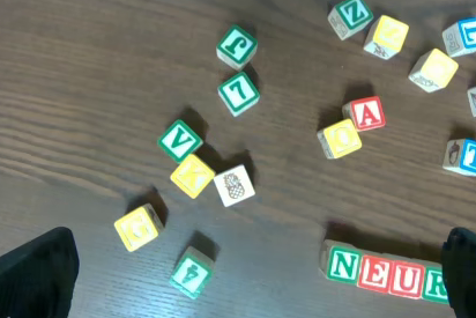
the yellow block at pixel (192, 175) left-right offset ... Left: 6 centimetres.
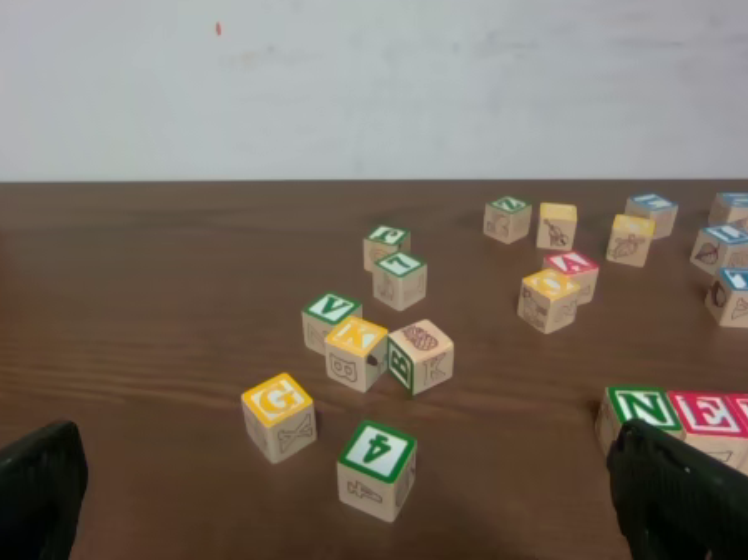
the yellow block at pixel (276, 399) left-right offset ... Left: 3 centimetres.
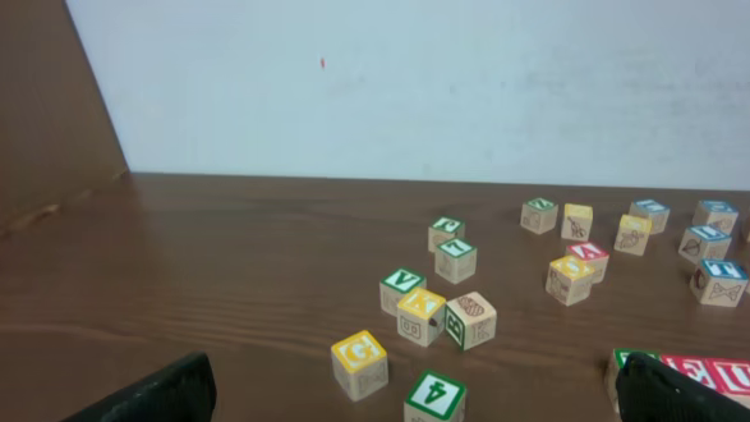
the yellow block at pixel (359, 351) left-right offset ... Left: 4 centimetres.
